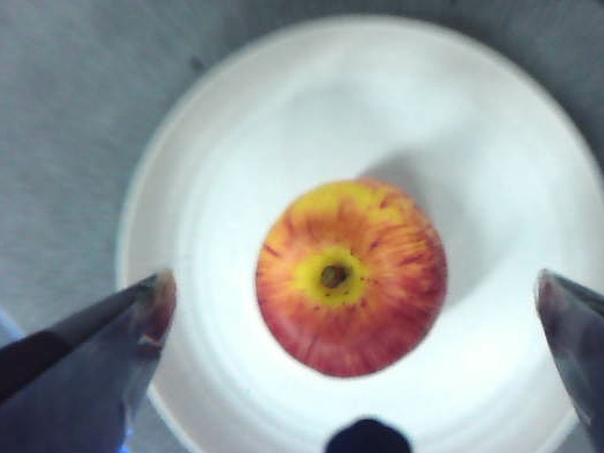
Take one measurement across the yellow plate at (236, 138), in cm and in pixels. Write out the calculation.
Real size ≈ 16.9 cm
Opposite edges: (369, 18), (369, 415)
Size in the image = 415 - 18 = 397 px
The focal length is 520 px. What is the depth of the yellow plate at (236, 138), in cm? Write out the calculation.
Depth = focal length × real size / size in the image = 520 × 16.9 / 397 = 22.1 cm
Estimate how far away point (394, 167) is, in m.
0.235
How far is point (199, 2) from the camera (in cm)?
24.4
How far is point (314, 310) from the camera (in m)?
0.170
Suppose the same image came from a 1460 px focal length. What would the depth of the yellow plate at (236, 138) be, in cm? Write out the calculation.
Depth = focal length × real size / size in the image = 1460 × 16.9 / 397 = 62.2 cm
